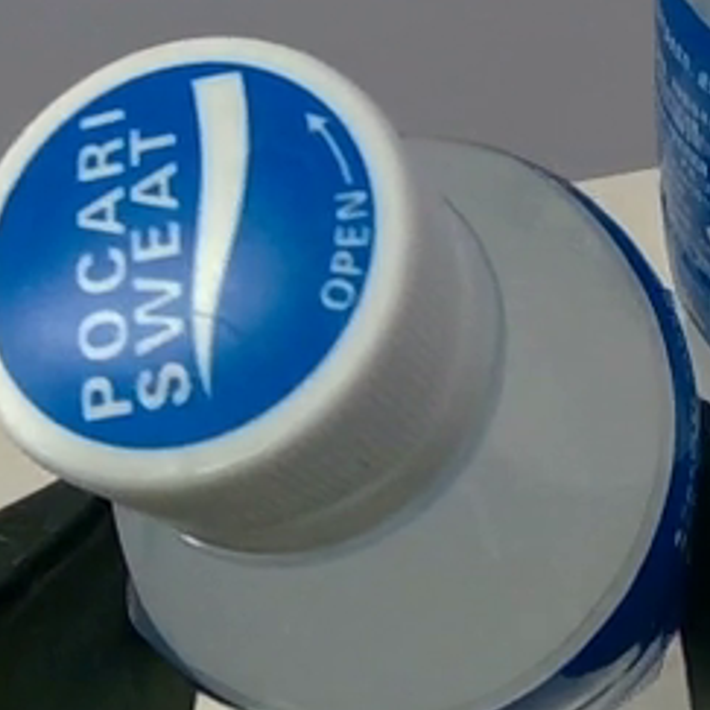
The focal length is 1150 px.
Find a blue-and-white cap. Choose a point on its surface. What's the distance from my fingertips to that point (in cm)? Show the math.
Where the fingertips would meet: pixel (447, 420), depth ≈ 14.9 cm
Blue-and-white cap: pixel (226, 319), depth ≈ 7.0 cm
Ahead = object depth - fingertip depth = 7.0 - 14.9 = -7.9 cm
Right of the fingertips ≈ -1.1 cm
Down from the fingertips ≈ -1.6 cm
Distance = √(ahead² + right² + down²) = √((-7.9)² + (-1.1)² + (-1.6)²) = 8.1 cm
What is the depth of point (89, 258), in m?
0.073
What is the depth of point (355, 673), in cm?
9.9
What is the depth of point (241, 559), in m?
0.095
